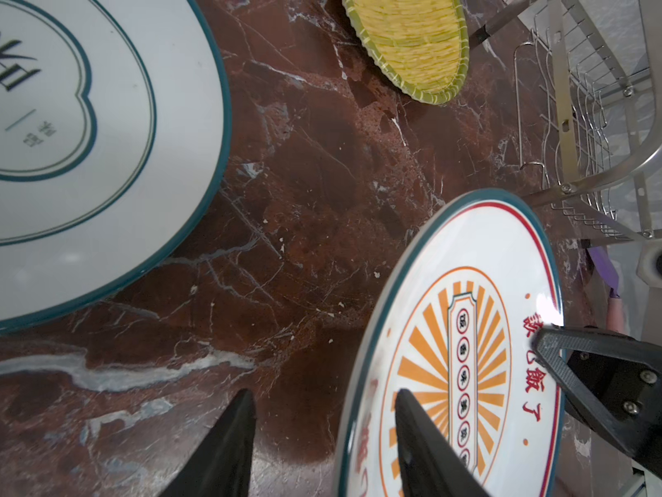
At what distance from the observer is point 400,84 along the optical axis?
0.784ft

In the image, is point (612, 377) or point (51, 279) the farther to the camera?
point (612, 377)

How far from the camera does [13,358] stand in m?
0.118

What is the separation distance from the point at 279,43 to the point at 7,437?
0.828 feet

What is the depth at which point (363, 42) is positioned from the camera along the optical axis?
221mm

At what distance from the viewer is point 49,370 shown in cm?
12.4

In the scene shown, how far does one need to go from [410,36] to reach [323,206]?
20.1 cm

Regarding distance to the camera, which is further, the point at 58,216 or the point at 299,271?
the point at 299,271

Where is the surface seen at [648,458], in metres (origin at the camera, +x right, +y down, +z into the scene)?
(0.190, 0.118, 0.169)

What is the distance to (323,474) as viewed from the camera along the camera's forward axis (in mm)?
187

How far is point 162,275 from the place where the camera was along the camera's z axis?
15.1cm

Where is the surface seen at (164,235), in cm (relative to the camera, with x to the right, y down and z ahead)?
(-8.0, -0.6, 13.4)

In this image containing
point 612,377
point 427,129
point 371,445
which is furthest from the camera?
point 427,129

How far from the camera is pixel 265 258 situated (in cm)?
18.2

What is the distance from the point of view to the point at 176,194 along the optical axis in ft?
0.467

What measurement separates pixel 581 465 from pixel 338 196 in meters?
0.516

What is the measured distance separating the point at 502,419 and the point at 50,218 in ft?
0.882

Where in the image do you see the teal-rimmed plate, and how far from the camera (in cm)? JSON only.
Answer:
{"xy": [62, 193], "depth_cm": 12.7}
